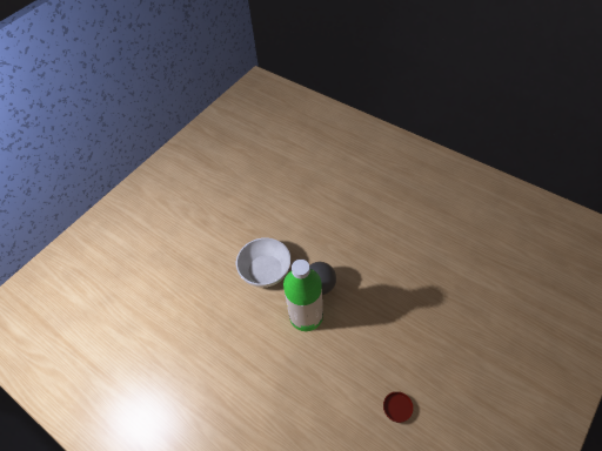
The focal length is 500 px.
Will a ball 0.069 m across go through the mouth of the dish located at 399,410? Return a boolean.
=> False
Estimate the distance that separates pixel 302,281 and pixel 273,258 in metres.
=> 0.227 m
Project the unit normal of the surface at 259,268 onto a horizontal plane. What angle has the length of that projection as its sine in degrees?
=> 0 deg
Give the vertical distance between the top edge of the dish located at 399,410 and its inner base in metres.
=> 0.007 m
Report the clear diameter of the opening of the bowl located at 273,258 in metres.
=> 0.106 m
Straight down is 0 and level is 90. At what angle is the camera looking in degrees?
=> 35 deg
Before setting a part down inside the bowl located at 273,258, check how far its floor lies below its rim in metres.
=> 0.035 m
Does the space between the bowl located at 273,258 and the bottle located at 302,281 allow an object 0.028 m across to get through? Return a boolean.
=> True
